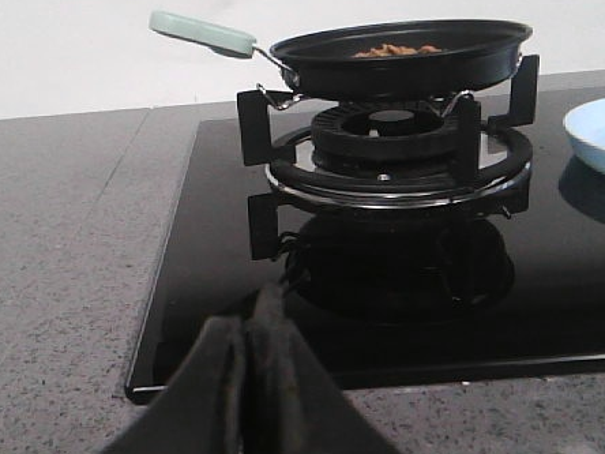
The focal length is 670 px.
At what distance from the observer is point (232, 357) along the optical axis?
0.10m

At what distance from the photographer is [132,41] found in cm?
68.5

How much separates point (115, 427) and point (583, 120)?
38.5cm

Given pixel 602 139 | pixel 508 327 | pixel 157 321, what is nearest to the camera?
pixel 508 327

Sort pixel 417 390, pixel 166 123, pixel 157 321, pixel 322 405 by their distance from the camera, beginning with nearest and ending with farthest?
pixel 322 405
pixel 417 390
pixel 157 321
pixel 166 123

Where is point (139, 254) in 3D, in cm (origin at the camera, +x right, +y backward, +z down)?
(-9.2, -37.2, 1.5)

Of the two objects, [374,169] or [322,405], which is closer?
[322,405]

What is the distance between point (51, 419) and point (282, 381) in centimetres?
18.3

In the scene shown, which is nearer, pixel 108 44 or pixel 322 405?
pixel 322 405

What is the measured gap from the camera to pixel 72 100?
703 mm

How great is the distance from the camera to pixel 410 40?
20.10 inches

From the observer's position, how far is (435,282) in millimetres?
314

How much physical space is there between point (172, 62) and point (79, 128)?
4.91 inches

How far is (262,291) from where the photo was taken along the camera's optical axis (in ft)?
1.05

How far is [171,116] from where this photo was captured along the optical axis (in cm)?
66.8

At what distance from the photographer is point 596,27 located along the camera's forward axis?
723 mm

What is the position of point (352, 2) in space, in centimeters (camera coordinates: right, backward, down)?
(5.1, -69.0, -23.1)

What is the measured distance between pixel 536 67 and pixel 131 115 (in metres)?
0.40

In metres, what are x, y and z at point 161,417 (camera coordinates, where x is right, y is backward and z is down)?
(-0.017, -0.081, 0.023)

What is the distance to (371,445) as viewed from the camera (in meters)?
0.08

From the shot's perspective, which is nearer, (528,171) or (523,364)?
(523,364)

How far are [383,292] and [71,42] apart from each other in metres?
0.51

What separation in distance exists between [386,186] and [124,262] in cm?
15.5
